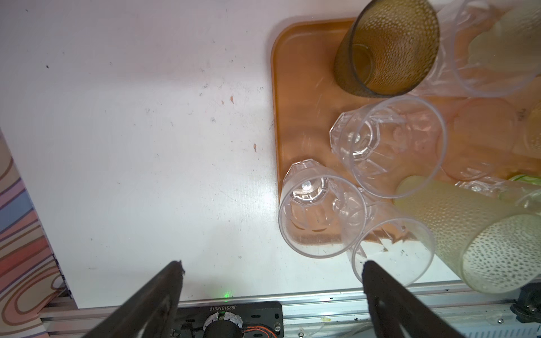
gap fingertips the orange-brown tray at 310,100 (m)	0.20
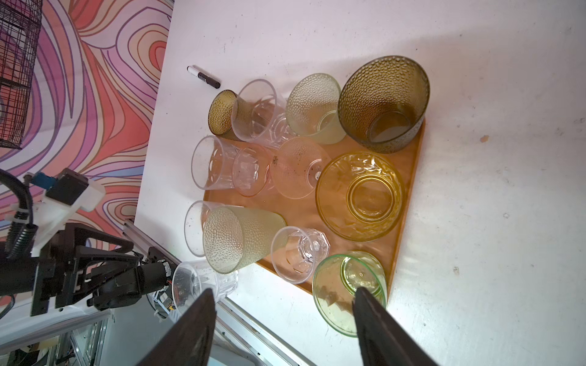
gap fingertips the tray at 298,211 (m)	0.24
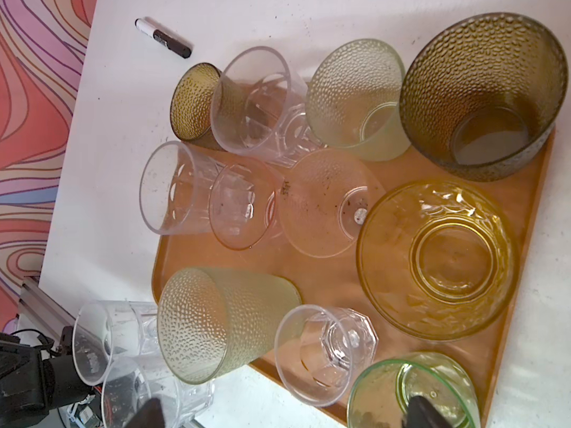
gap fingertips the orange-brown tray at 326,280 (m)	0.24
